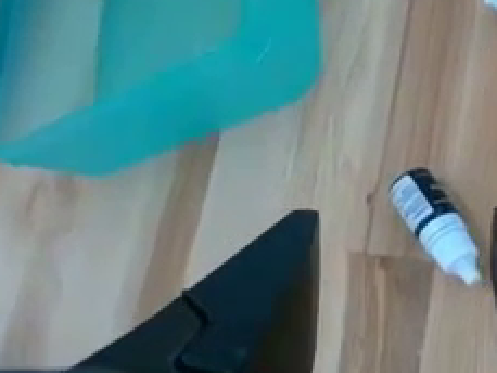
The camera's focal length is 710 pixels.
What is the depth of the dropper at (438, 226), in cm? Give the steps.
True span ≈ 4.7 cm
Opposite edges: (401, 176), (477, 280)
Span in pixels = √((477 - 401)² + (280 - 176)²) = 129 px
Distance from the camera = focal length · true span / span in pixels = 710 · 4.7 / 129 = 25.9 cm
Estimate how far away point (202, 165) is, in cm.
36.2
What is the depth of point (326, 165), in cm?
31.8
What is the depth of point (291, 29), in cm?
31.6
